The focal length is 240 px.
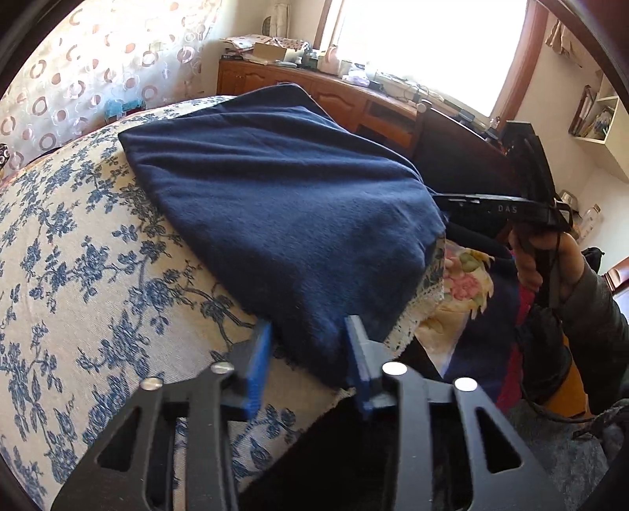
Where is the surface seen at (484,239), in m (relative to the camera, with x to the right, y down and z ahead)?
(0.512, -0.070, 0.568)

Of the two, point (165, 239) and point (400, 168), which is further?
point (400, 168)

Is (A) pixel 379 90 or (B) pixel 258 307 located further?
(A) pixel 379 90

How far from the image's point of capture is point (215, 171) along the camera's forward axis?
0.18 metres

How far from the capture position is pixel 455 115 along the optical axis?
3.151ft

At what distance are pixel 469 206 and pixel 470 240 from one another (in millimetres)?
490

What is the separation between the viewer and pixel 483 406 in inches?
2.01

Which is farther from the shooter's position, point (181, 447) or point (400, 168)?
point (400, 168)

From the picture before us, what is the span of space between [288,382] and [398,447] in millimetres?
76

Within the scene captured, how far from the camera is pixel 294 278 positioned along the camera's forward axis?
4.79 inches

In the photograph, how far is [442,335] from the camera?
0.41m

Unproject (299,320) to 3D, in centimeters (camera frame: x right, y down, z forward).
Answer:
(-0.5, 2.8, 11.4)

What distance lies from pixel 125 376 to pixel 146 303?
0.05 metres

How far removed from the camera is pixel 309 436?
0.10 metres

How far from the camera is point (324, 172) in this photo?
198 mm

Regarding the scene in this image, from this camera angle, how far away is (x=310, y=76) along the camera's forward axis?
1.11 metres

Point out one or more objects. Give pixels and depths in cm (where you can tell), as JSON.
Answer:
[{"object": "navy cloth", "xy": [283, 204], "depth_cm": 16.4}, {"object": "blue-flowered bed cover", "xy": [79, 275]}]

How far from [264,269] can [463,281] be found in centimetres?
58.5
